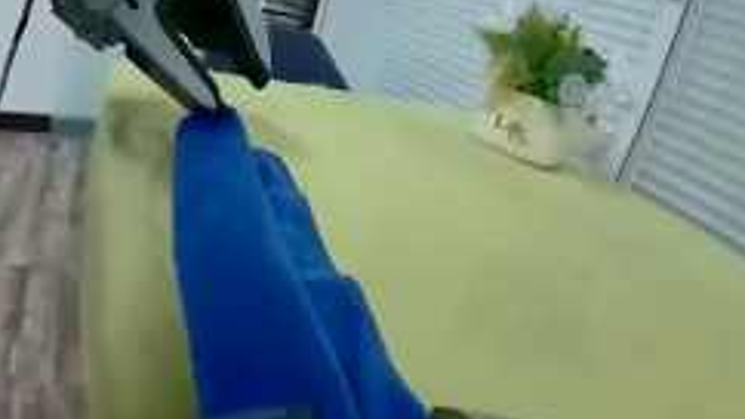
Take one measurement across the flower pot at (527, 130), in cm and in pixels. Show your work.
True size ~ 10.1 cm
Edges: (488, 112), (564, 144)
Apparent size = sqrt((564 - 488)**2 + (144 - 112)**2) = 82 px
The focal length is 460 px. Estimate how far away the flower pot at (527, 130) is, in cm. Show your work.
Distance from the camera = focal length * true size / apparent size = 460 * 10.1 / 82 = 56.7 cm
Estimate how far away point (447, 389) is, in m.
0.174
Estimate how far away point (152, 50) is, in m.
0.283
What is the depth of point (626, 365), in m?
0.216
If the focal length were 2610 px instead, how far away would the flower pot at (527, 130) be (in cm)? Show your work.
Distance from the camera = focal length * true size / apparent size = 2610 * 10.1 / 82 = 321.5 cm
